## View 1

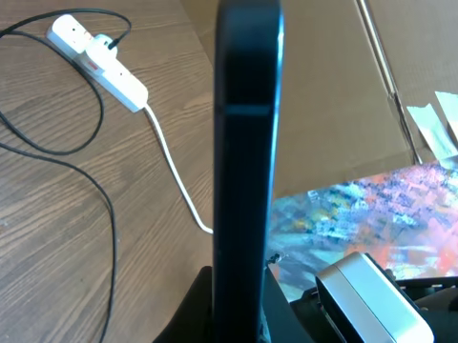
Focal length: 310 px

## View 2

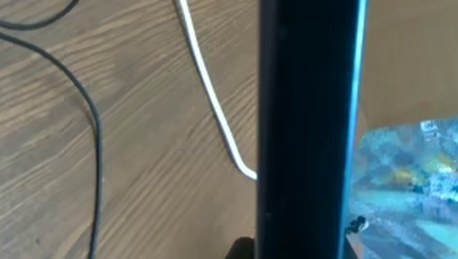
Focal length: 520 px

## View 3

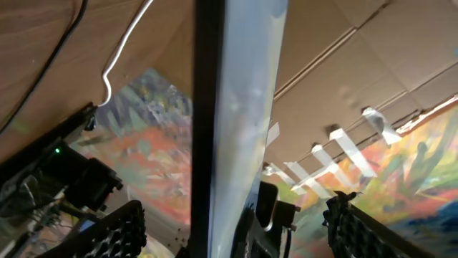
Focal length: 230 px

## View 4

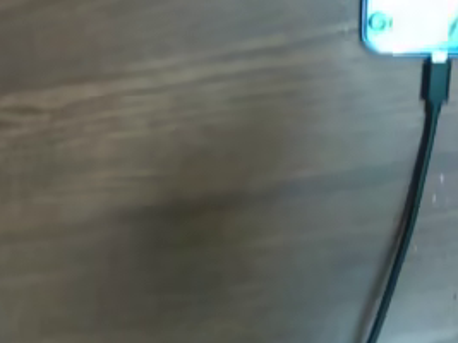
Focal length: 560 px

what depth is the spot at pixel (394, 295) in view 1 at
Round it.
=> I'd say 12 centimetres.
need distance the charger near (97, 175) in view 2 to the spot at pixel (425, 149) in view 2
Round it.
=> ~75 centimetres
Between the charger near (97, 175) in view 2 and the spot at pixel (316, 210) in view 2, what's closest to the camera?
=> It looks like the spot at pixel (316, 210) in view 2 is nearer.
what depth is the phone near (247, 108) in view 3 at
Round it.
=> It's roughly 8 centimetres from the lens.
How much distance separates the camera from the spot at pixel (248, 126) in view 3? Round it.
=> Maybe 9 centimetres.
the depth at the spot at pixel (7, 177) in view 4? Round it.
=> Depth: 31 centimetres.
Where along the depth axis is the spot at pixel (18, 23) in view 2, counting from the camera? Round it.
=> 49 centimetres from the camera.
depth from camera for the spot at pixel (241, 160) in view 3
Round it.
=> About 9 centimetres.
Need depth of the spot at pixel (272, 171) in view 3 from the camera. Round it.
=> Its depth is about 113 centimetres.
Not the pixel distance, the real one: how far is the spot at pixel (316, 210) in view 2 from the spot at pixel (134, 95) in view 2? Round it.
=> ~55 centimetres
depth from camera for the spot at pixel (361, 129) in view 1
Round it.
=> It's about 90 centimetres away.
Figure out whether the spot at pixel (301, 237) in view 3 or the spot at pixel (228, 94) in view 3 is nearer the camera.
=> The nearer one is the spot at pixel (228, 94) in view 3.
